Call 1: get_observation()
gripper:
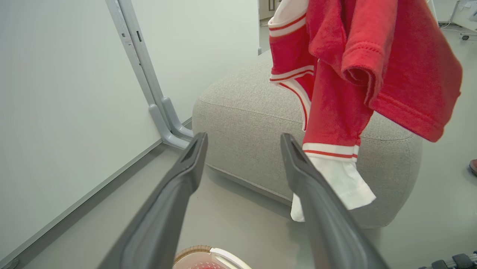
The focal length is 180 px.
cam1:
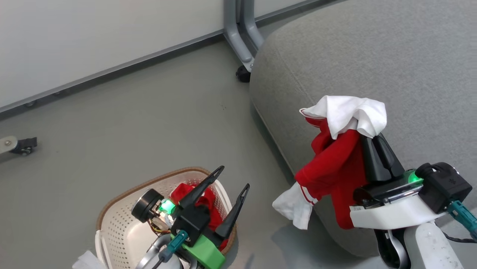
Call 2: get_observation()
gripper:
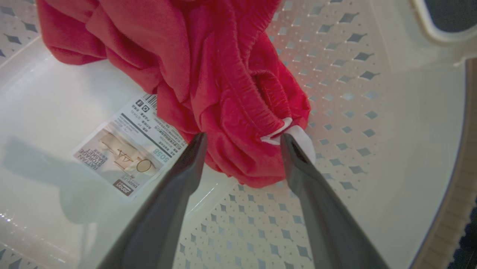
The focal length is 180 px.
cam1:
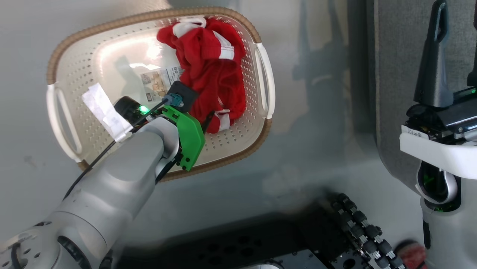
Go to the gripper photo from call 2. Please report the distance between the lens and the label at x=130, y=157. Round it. 0.16 m.
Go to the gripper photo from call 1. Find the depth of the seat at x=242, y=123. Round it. 0.43 m.
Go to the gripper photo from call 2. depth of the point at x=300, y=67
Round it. 0.15 m.
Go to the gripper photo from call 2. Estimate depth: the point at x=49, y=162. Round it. 0.14 m.
